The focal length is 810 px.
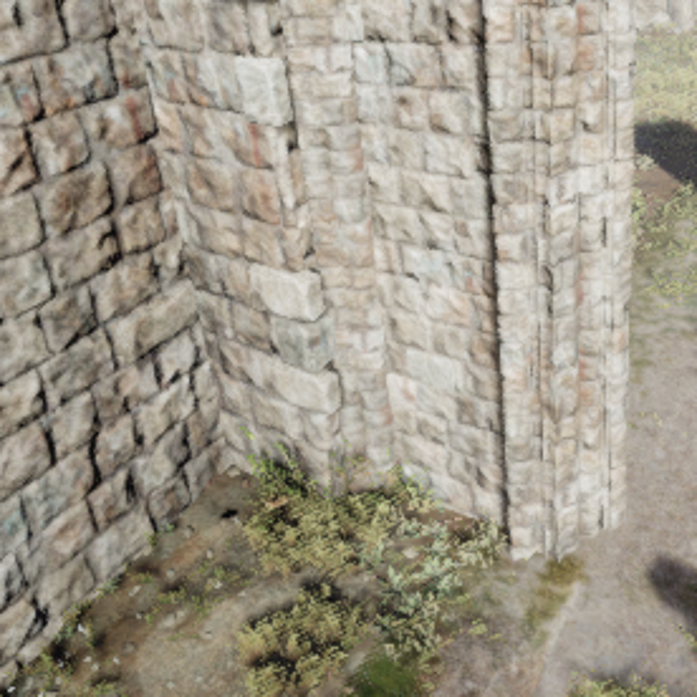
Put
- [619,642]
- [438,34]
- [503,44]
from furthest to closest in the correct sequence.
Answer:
1. [619,642]
2. [438,34]
3. [503,44]

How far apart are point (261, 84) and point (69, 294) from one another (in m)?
2.13

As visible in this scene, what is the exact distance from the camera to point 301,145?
18.5 ft

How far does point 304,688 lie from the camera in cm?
619

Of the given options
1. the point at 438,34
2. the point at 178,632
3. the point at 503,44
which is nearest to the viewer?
the point at 503,44

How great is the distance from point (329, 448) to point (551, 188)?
3.22m

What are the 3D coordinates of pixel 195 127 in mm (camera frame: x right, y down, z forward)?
(-1133, -1674, 5999)

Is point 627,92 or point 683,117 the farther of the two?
point 683,117

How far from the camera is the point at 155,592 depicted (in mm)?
7185

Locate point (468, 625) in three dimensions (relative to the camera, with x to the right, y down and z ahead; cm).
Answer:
(90, 191, 624)

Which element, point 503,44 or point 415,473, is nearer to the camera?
point 503,44

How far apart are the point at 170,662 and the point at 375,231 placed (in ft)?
11.4

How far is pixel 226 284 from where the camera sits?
6735 millimetres

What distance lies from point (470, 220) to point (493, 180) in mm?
616

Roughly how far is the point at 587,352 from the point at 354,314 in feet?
5.93

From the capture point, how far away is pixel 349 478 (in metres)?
7.31

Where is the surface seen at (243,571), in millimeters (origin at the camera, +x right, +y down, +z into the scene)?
(-794, 1710, 7130)

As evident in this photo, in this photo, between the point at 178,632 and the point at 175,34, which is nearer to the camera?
the point at 175,34

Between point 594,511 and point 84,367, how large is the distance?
3987mm

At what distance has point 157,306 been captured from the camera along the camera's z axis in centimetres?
678

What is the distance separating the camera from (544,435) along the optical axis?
5825 millimetres

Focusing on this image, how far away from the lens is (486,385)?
6128mm

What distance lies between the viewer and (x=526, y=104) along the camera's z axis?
4.54m
